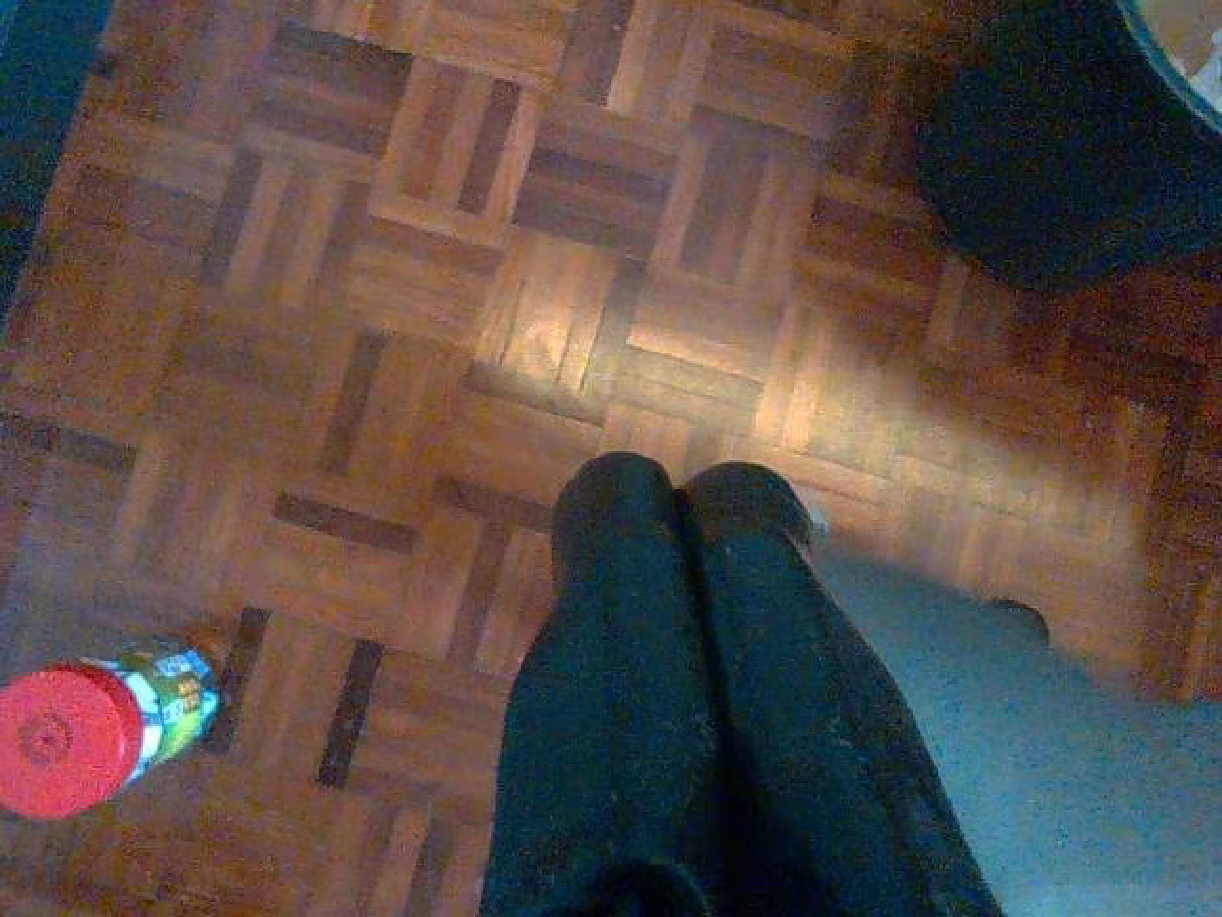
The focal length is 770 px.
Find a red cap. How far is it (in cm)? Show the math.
Position in the image: (86, 730)
Opposite edges: (71, 663), (71, 812)
Size in pixels = 812 - 663 = 149 px
Real size ≈ 9.6 cm
Depth = focal length * real size / size in pixels = 770 * 9.6 / 149 = 49.6 cm
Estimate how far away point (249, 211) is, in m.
0.651
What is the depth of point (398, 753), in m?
0.630
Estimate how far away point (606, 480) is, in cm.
9.0
